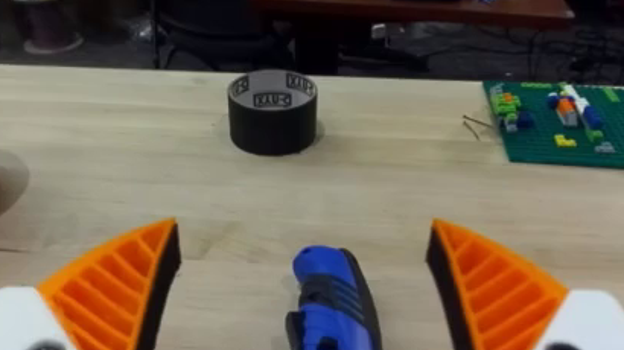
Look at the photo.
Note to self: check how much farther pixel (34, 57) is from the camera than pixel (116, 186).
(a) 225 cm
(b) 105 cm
(a)
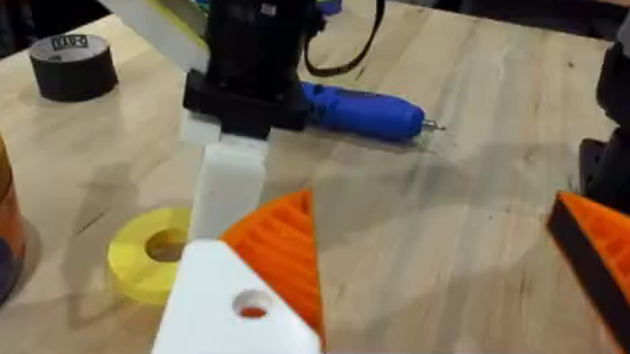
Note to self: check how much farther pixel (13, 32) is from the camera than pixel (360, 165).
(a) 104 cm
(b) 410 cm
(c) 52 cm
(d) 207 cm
(d)
